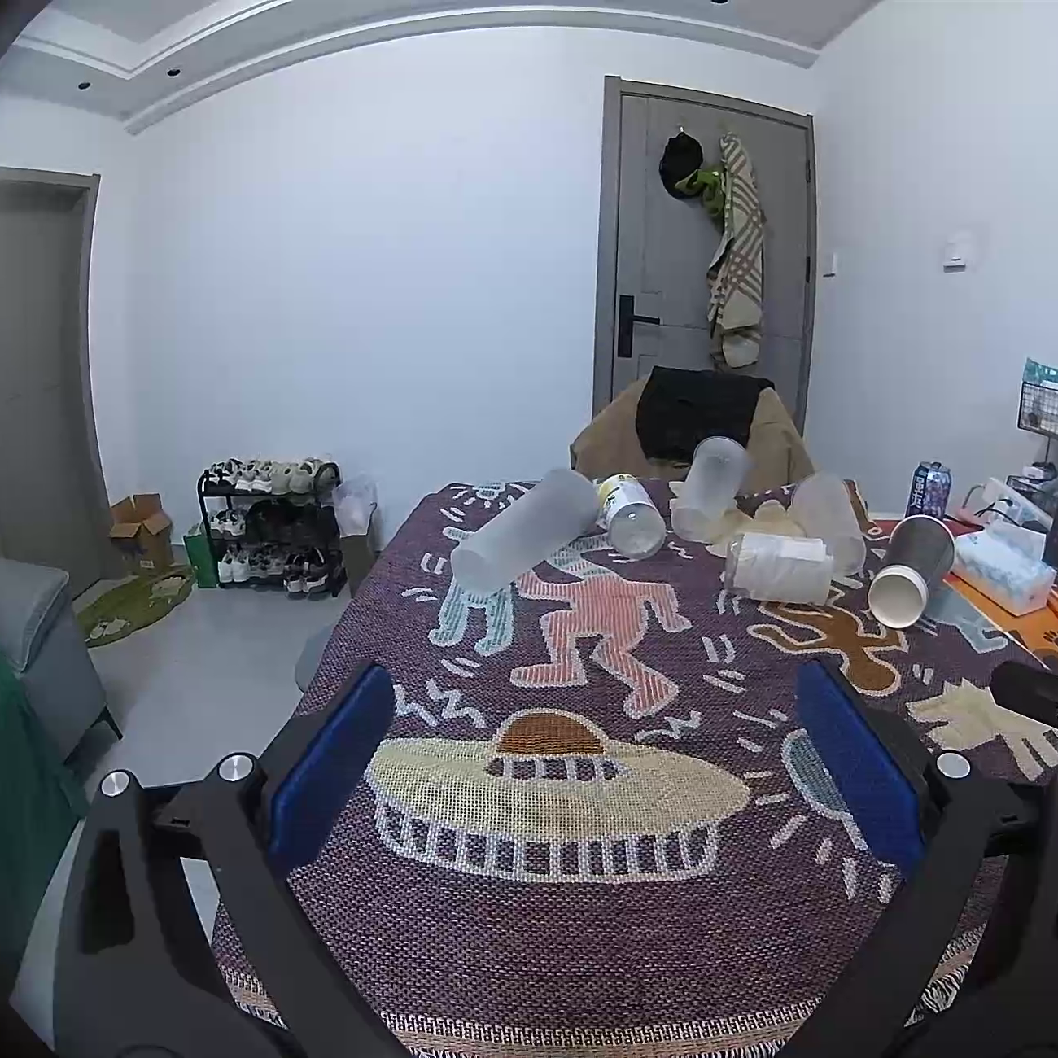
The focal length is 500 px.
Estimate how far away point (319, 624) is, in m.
1.658
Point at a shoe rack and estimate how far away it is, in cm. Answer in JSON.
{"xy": [276, 521], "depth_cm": 171.8}
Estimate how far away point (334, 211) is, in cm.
147.6
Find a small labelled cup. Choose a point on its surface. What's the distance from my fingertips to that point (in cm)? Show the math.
Where the fingertips would meet: at (591, 652), depth ≈ 13.1 cm
Small labelled cup: at (630, 513), depth ≈ 55.9 cm
Ahead = object depth - fingertip depth = 55.9 - 13.1 = 42.8 cm
Right of the fingertips ≈ 4.2 cm
Down from the fingertips ≈ -4.4 cm
Straight-line distance = sqrt(ahead^2 + right^2 + down^2) = sqrt(42.8^2 + 4.2^2 + (-4.4)^2) = 43.2 cm
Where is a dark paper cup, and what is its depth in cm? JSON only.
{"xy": [912, 566], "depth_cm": 41.4}
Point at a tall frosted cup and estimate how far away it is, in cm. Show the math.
Location: (524, 529)
Edges: (508, 507), (542, 560)
Apparent size = sqrt((542 - 508)^2 + (560 - 507)^2) = 63 px
Physical size ≈ 6.8 cm
Depth = focal length * physical size / apparent size = 500 * 6.8 / 63 = 54.0 cm
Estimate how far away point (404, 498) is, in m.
1.936
